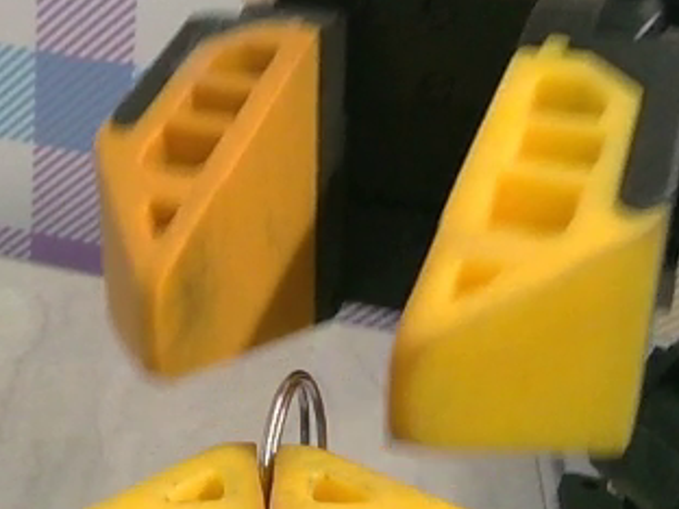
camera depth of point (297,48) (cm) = 14
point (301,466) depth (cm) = 9
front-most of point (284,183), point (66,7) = point (284,183)
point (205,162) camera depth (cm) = 12
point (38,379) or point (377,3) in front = point (377,3)
